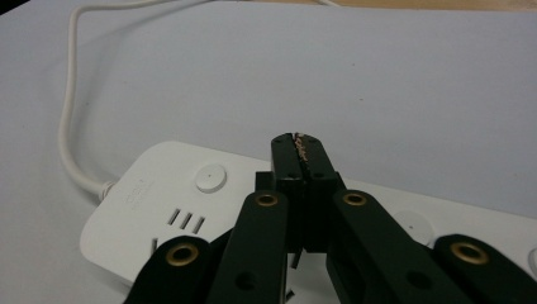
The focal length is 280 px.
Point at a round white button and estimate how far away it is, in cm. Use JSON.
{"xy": [210, 177], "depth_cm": 13.0}
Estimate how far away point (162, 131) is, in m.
0.206
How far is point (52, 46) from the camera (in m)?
0.349
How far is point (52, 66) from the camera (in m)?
0.311
